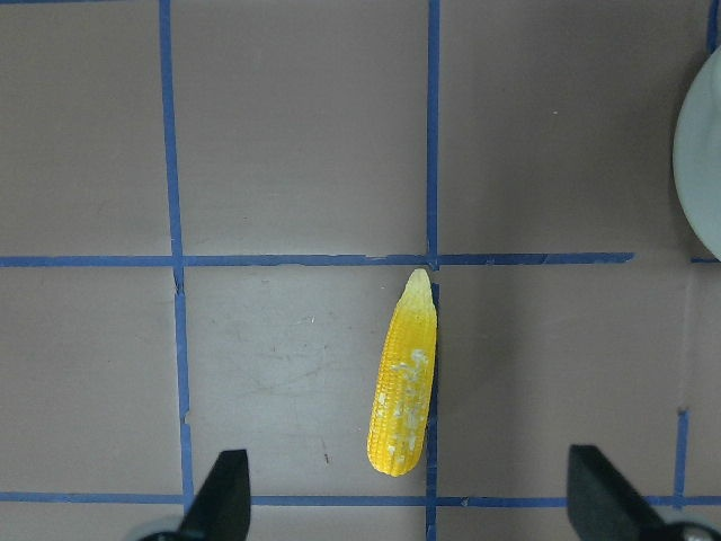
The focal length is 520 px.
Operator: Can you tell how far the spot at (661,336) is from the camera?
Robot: ~490 mm
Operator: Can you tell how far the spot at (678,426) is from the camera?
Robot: ~501 mm
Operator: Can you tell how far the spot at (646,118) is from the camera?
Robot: ~465 mm
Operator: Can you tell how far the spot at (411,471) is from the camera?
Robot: ~514 mm
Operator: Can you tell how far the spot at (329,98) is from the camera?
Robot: ~470 mm
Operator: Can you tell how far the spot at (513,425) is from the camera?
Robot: ~506 mm
